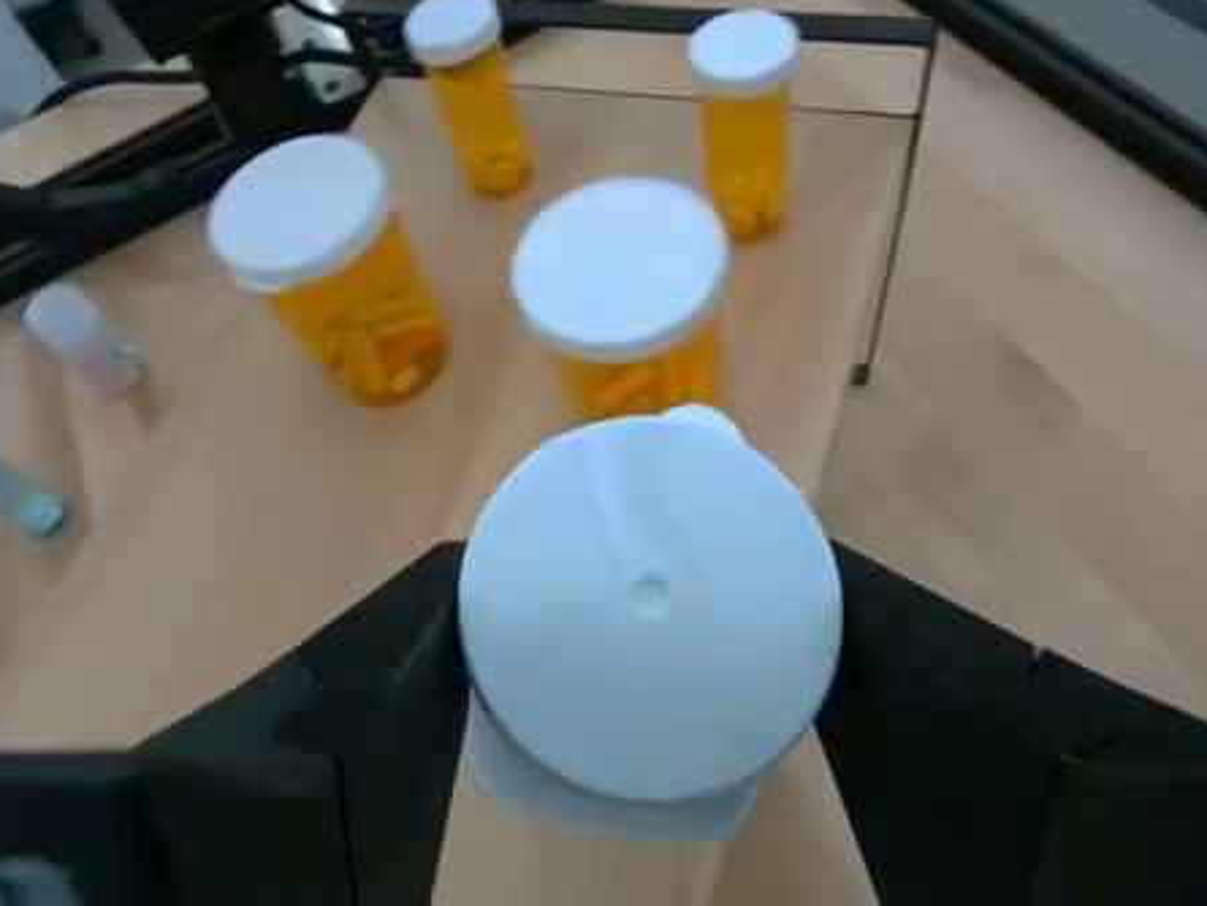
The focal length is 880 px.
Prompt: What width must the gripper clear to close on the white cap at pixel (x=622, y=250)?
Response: 44 mm

